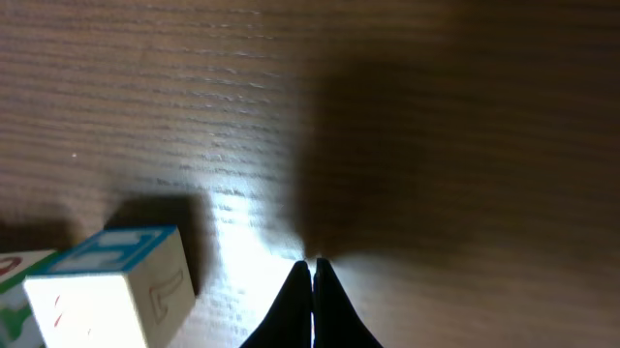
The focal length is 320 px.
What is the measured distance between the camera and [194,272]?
109 mm

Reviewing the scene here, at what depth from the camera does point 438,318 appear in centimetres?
10.4

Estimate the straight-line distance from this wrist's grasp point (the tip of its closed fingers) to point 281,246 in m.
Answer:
0.02

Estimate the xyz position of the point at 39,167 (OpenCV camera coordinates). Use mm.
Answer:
(-89, -2, 103)

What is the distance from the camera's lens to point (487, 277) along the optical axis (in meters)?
0.10

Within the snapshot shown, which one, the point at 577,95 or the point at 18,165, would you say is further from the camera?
the point at 18,165

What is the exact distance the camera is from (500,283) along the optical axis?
0.324ft

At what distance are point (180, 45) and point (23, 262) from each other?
9.2cm

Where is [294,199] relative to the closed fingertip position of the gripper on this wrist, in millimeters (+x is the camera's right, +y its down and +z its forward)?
(-4, -26, 3)

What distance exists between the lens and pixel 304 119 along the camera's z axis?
9.1 centimetres

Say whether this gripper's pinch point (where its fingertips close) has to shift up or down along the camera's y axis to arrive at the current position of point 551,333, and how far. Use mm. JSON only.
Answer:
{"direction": "down", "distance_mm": 18}

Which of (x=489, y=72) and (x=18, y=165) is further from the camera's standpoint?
(x=18, y=165)

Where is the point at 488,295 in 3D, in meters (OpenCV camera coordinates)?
(0.058, 0.040, 0.100)

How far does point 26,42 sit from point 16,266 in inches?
2.85

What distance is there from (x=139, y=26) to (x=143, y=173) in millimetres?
44

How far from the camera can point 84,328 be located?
0.08 meters

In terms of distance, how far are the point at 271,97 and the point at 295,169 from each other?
0.074 ft

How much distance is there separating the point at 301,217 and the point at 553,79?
0.258 ft

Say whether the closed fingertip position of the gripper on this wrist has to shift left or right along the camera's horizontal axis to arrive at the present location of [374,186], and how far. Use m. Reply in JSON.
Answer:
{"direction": "right", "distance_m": 0.020}

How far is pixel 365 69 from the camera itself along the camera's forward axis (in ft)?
0.28

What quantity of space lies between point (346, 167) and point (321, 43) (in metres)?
0.04

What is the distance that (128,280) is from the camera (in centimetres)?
7.9

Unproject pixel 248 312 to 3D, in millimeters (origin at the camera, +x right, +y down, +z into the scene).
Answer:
(-21, 50, 111)

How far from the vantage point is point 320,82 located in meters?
0.09

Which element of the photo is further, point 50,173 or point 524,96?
point 50,173
